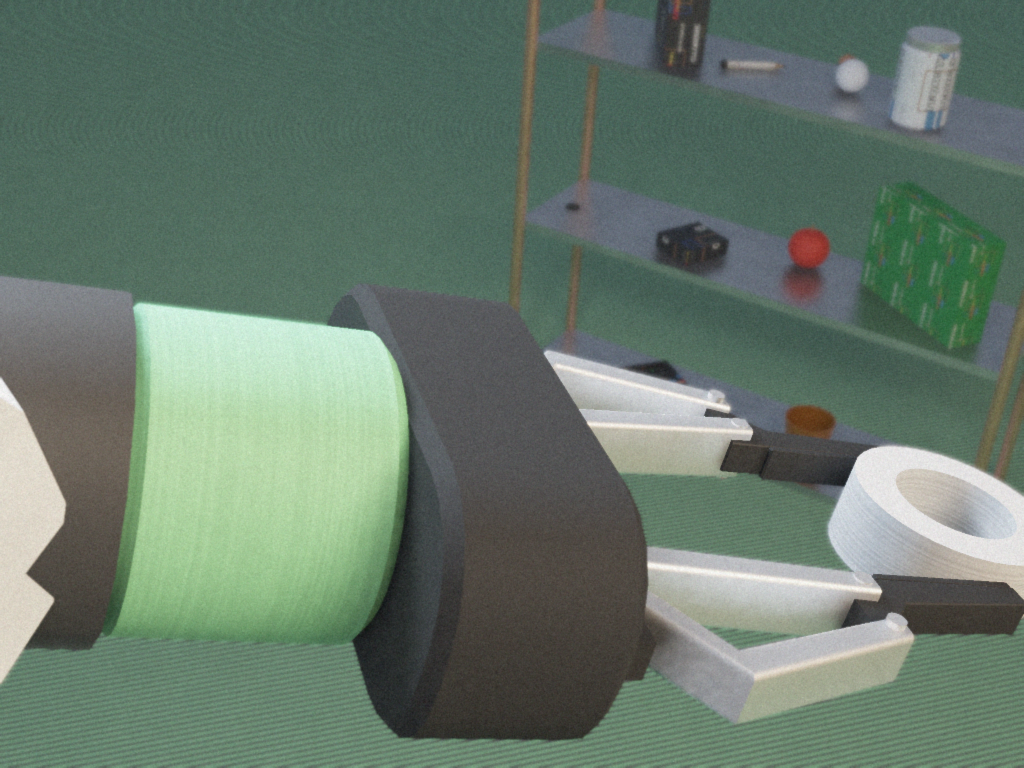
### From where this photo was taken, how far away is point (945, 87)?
The distance between the lens and point (945, 87) is 6.2 ft.

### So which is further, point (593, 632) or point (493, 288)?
Of point (593, 632) and point (493, 288), the more remote from the camera is point (493, 288).

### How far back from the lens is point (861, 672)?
In camera coordinates, point (861, 672) has a depth of 1.0 ft.

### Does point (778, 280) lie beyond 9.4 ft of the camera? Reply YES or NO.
NO

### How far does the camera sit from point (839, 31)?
The depth of point (839, 31) is 13.9 ft.

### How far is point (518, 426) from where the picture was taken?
From the lens, point (518, 426) is about 1.0 ft away.

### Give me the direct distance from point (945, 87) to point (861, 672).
Between point (945, 87) and point (861, 672), the distance is 5.6 ft.

